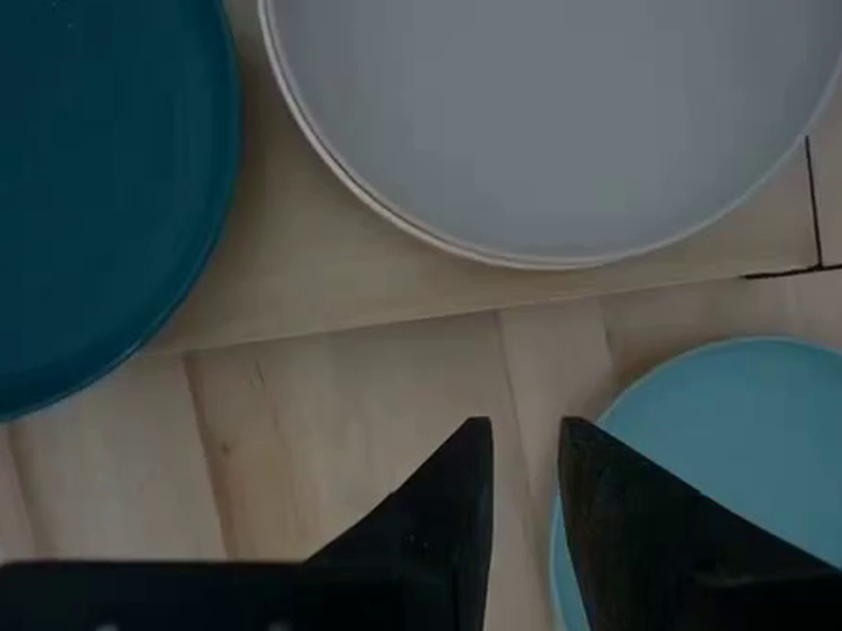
With x increasing rightward, is the step dx from the image centre to the dark teal plate at (57, 102) positive?
=> No.
To tow the dark teal plate at (57, 102) further from the centre of the photo, which side of it should the rope be tied to, right or left?
=> Left.
The light aqua plate at (765, 417) lands on which side, right or left, if the image is flipped side-to-side?
=> Left.
